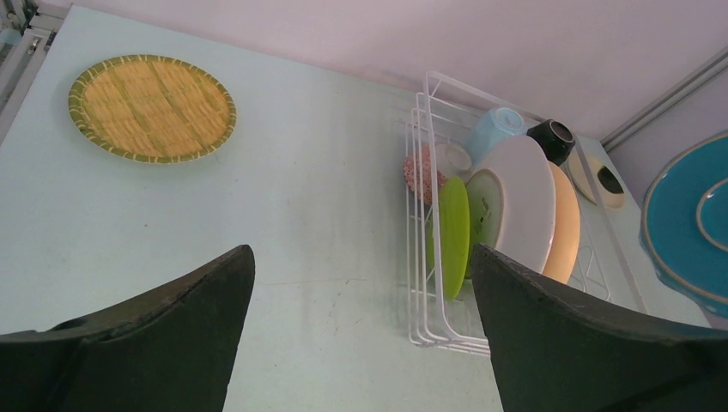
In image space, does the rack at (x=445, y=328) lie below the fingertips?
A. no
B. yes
B
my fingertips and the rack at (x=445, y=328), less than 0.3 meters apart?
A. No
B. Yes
B
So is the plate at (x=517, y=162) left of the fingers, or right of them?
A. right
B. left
A
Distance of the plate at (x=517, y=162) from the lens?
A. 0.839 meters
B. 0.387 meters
B
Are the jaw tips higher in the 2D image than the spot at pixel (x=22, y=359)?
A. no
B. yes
B
